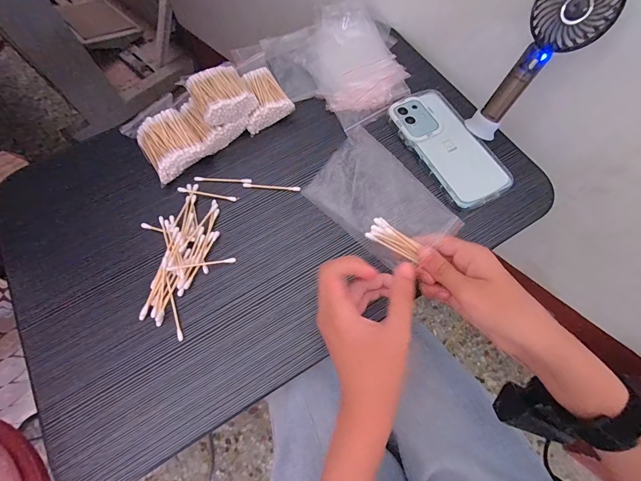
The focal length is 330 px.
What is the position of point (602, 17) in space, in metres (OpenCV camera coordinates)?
(0.264, -0.209, 0.305)

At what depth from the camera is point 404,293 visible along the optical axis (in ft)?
0.843

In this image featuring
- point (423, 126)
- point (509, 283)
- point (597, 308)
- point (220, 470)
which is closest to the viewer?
point (509, 283)

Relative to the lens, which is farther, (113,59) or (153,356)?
(113,59)

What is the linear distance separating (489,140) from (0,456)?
62.3cm

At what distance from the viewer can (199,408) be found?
303 millimetres

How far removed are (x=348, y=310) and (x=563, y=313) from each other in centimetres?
65.2

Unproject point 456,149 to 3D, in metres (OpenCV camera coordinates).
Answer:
(0.164, -0.111, 0.394)

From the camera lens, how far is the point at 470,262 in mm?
271

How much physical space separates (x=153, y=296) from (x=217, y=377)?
106mm

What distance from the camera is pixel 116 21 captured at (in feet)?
3.629

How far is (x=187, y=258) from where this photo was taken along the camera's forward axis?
35.2cm

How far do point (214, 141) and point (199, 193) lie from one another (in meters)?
0.066

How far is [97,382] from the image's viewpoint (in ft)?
1.040

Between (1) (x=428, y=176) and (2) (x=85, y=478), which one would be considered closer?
(2) (x=85, y=478)

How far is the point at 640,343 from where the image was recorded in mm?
579

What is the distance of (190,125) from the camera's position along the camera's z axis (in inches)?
15.54

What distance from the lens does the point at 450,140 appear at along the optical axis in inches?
15.63

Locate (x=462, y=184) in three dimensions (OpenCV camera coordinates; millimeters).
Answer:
(165, -66, 378)

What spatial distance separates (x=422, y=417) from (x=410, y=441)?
27mm

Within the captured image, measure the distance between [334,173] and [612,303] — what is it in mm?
583

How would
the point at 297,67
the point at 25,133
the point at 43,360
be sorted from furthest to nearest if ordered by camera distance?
the point at 25,133, the point at 297,67, the point at 43,360
